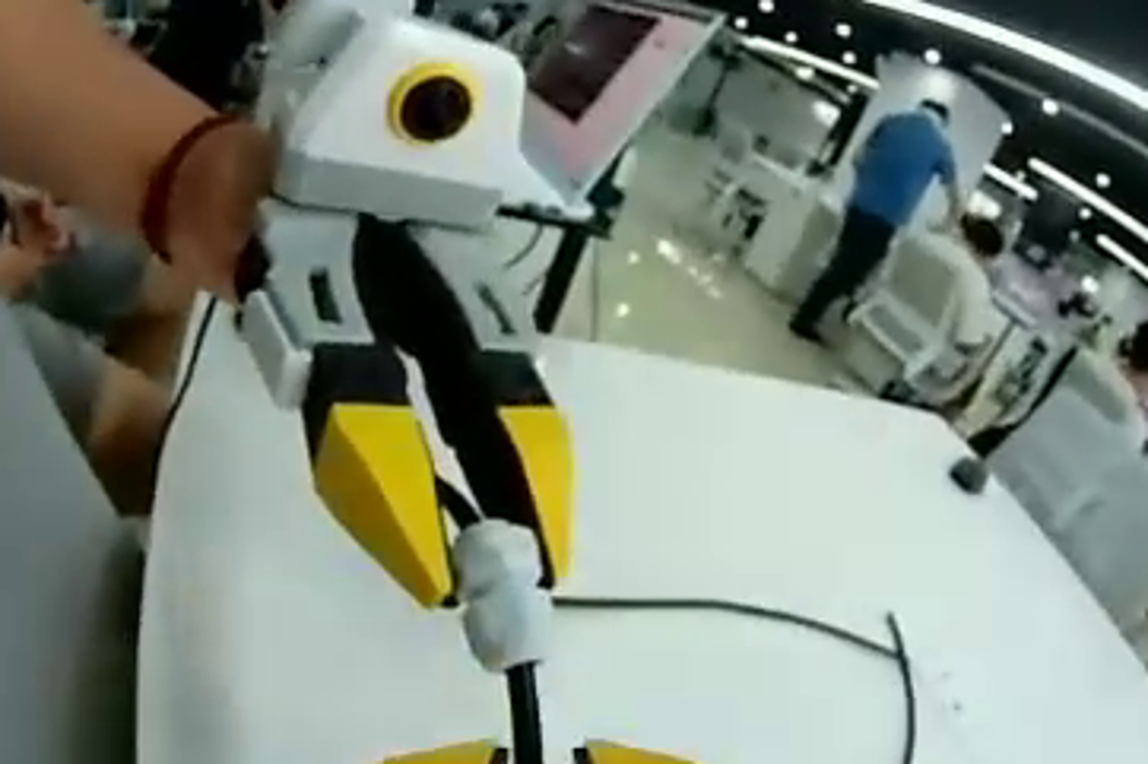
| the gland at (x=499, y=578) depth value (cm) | 14 |
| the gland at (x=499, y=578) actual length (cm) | 3 |
